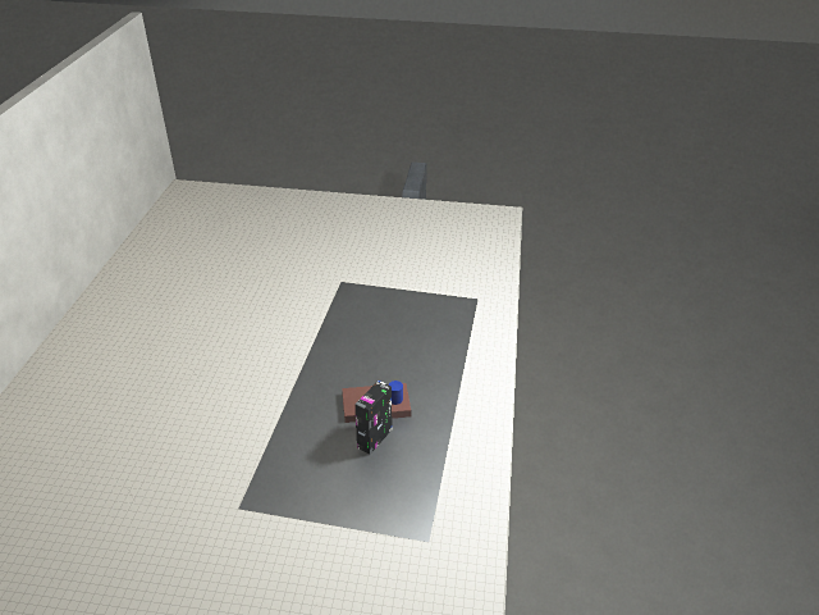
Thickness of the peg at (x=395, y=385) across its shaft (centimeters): 2.1
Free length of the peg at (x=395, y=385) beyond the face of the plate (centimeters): 2.8
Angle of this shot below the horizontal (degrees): 38
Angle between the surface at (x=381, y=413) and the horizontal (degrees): 90
